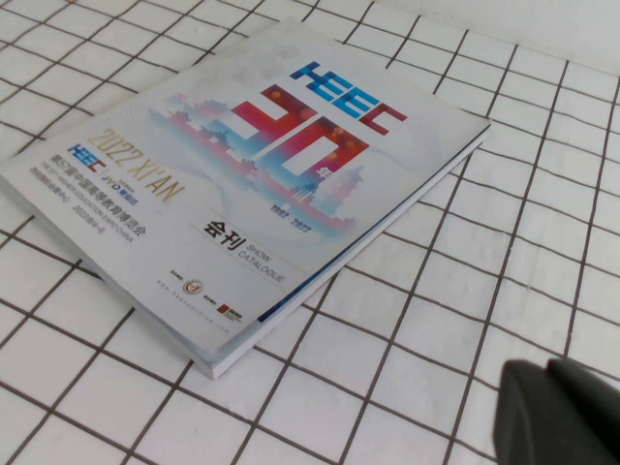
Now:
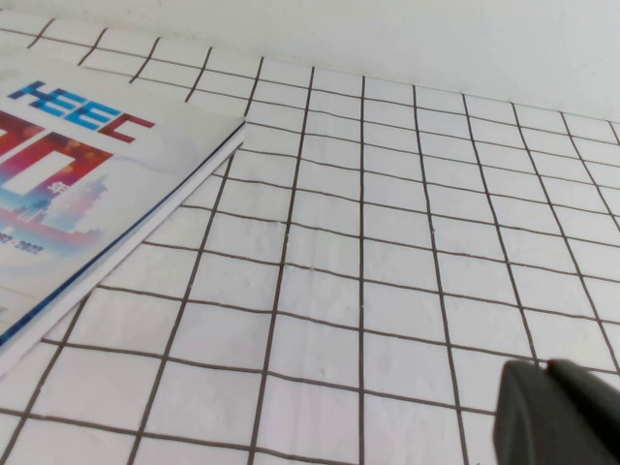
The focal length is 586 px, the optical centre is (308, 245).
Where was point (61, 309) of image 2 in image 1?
[318, 283]
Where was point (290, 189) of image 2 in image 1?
[520, 199]
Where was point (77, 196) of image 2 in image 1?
[339, 183]
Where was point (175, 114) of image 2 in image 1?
[426, 107]
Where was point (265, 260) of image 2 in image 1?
[486, 269]
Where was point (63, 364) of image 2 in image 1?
[315, 328]
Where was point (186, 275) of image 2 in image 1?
[414, 270]
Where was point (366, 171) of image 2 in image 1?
[601, 191]
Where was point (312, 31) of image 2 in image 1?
[575, 26]
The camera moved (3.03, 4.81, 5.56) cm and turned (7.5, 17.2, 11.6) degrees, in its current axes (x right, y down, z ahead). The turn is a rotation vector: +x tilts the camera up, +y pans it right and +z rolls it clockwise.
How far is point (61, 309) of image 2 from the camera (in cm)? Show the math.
Match in image 1: (318, 283)
Lens distortion: small
Corrected for the turn = (318, 283) rotated by (-7.5, -17.2, -11.6) degrees = (153, 380)
Disparity in x = 153 − 61 = 92 px
Pixels from centre = 153 − 308 = -155 px
Depth = (focal length × move right − pixels from centre × move ahead) / disparity = (586 × 3.03 − (-155) × 5.56) / 92 = (1775.58 − (-861.8)) / 92 = 2637.38 / 92 = 28.7 cm
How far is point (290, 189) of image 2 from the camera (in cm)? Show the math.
Match in image 1: (520, 199)
Lens distortion: small
Corrected for the turn = (520, 199) rotated by (-7.5, -17.2, -11.6) degrees = (331, 254)
Disparity in y = 254 − 189 = 65 px
Pixels from centre = 254 − 245 = 9 px
Depth = (focal length × move down − pixels from centre × move ahead) / disparity = (586 × 4.81 − 9 × 5.56) / 65 = (2818.66 − 50.04) / 65 = 2768.62 / 65 = 42.6 cm
